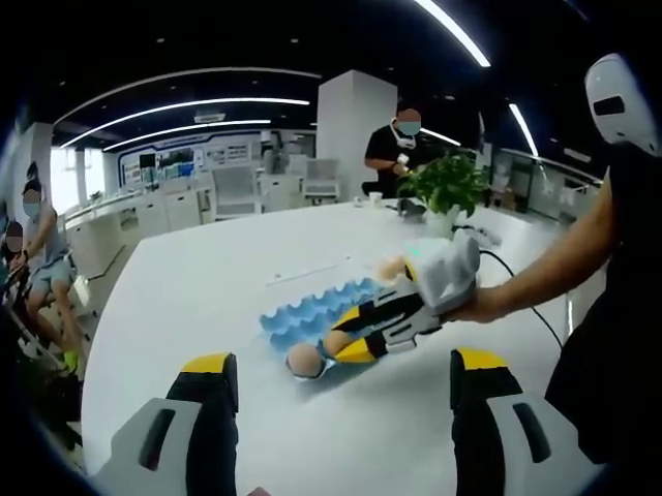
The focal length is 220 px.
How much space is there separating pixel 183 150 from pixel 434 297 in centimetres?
597.1

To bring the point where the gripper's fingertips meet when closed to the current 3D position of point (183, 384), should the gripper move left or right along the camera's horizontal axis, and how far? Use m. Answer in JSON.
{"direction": "left", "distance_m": 0.058}

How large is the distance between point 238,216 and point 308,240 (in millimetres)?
1466

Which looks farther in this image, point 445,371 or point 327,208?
point 327,208

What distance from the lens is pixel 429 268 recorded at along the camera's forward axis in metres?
0.20

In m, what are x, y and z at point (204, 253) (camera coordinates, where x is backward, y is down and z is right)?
(-0.606, 0.006, -0.429)

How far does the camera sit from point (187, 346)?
0.915 ft

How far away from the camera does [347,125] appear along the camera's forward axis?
3.12m

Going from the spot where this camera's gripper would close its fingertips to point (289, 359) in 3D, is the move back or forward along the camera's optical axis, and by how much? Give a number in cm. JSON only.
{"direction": "forward", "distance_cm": 12.1}

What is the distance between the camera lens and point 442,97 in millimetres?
3274

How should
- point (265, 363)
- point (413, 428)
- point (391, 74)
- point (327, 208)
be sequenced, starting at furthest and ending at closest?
point (391, 74) → point (327, 208) → point (265, 363) → point (413, 428)

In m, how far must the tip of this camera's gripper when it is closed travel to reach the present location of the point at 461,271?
0.14

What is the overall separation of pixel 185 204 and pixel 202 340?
2358 millimetres

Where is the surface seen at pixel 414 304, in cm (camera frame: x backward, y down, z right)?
(-26.9, 6.8, 9.8)

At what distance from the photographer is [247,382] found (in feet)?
0.80

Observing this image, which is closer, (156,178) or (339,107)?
(339,107)

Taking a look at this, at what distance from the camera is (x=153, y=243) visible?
26.26 inches

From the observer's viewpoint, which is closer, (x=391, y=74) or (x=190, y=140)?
(x=391, y=74)

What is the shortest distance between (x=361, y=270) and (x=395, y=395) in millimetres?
346

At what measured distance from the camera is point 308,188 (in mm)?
2850

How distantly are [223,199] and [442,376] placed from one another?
82.65 inches

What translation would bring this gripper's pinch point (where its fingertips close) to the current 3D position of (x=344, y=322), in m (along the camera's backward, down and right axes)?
(-0.162, 0.045, 0.010)

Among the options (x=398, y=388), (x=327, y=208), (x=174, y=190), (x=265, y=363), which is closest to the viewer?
(x=398, y=388)

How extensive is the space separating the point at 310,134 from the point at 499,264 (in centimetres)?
717.9

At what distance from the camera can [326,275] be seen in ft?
1.72

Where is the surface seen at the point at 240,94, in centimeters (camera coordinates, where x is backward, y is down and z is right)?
(-363.7, -355.0, -222.5)

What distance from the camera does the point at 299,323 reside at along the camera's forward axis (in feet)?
1.04
